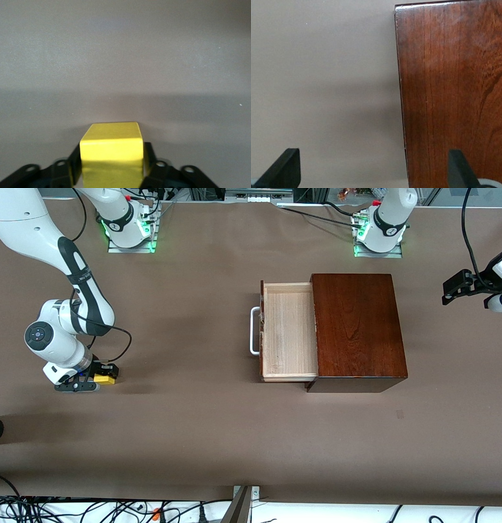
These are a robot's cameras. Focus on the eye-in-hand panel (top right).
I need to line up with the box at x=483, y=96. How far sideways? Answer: 15.4 cm to the right
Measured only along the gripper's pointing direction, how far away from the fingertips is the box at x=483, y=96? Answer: 22.6 cm
